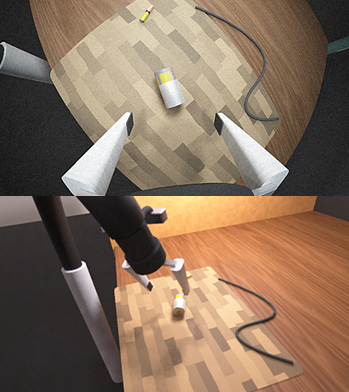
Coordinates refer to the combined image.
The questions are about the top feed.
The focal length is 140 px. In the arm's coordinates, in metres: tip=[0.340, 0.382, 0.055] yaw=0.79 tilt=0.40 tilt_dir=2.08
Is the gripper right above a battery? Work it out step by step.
Battery: at (169, 87)
Where the gripper would land: (165, 112)
Gap right in the image ≈ 0.002 m
Gap up in the image ≈ 0.040 m
Image right, in the arm's axes = (cos(yaw), sin(yaw)) = (cos(0.79), sin(0.79)) = (0.704, 0.710)
Image up, in the arm's axes = (-sin(yaw), cos(yaw)) = (-0.710, 0.704)
Move = gap right · image right + gap up · image up = 0.002 · (0.704, 0.710) + 0.040 · (-0.710, 0.704) = (-0.027, 0.030) m
Target = tip + move = (0.340, 0.382) + (-0.027, 0.030) = (0.313, 0.412) m
Distance to move = √((-0.027)² + 0.030²) = 0.040 m
Lined up (within 0.02 m)? 0.040 ≥ 0.02, so no
